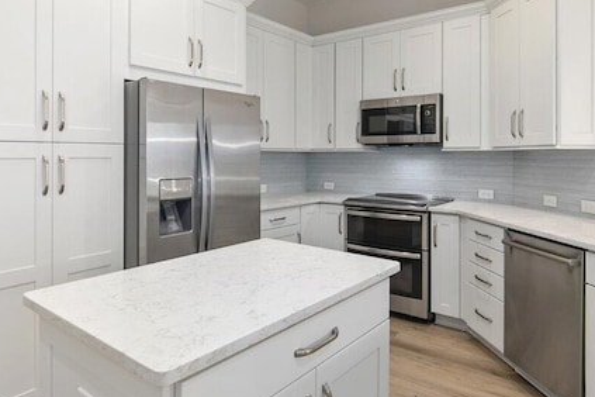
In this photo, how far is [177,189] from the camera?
2.50 meters

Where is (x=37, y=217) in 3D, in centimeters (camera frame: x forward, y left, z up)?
(213, 127, -9)

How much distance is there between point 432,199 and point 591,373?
188 cm

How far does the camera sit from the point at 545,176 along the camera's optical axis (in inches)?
123

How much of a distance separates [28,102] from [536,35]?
296 cm

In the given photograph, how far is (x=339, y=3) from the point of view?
4.50m

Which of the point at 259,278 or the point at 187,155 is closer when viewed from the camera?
the point at 259,278

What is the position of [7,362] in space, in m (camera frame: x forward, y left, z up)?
(2.11, 1.36, -0.76)

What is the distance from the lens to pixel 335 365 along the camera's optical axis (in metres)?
1.27

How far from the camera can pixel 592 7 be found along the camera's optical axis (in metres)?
2.51

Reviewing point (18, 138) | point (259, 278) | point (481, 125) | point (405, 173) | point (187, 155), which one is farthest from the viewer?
point (405, 173)

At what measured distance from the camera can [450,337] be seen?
328cm

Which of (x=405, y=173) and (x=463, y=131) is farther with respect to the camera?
(x=405, y=173)

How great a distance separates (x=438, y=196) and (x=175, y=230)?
2.43m

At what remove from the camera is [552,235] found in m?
2.20

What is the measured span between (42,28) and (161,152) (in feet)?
2.71

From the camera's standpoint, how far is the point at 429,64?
3.58m

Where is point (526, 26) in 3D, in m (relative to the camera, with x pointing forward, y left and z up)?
(2.76, -1.53, 1.15)

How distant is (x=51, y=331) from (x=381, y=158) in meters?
3.53

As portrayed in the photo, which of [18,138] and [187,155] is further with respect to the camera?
[187,155]

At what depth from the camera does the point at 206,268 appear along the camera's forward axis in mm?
1544

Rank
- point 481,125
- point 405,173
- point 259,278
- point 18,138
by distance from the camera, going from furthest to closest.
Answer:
point 405,173 → point 481,125 → point 18,138 → point 259,278

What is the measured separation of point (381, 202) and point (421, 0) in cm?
199
